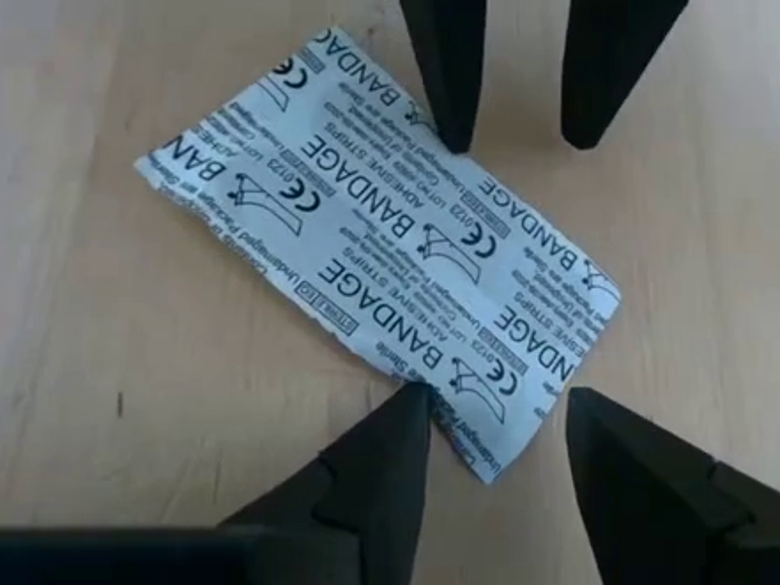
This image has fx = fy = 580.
For the tool to point directly at the white printed bandage packet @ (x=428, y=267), does it move up or down in the camera picture? Format: JSON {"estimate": "up"}
Along the direction of approach, how far does the white printed bandage packet lie ahead of the tips, in cm? Format: JSON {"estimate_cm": 1.7}
How far across, left or right, is the white printed bandage packet from the jaws, in cm? Format: JSON Use signs: + is left. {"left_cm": 1.5}
